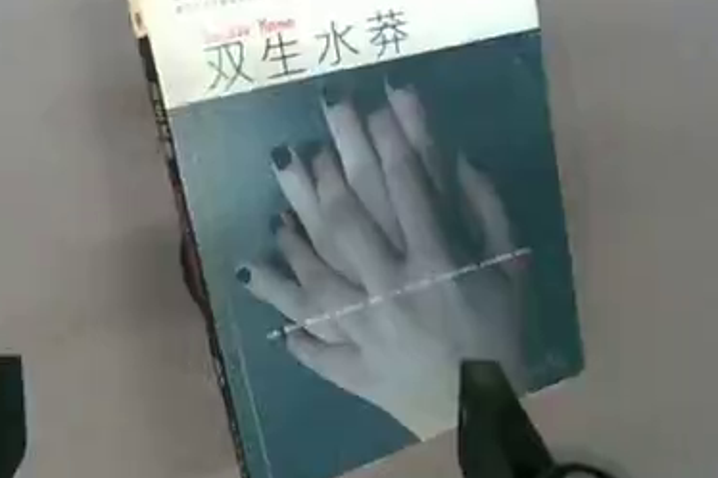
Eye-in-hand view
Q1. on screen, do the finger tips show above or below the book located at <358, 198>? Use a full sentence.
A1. The finger tips appear below the book located at <358, 198> in the frame.

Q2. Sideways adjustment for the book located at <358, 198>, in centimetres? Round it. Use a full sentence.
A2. In the left-right direction, the book located at <358, 198> is displaced from the claw by 4 cm to the right.

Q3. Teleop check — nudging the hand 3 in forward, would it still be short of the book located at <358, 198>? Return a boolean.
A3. True

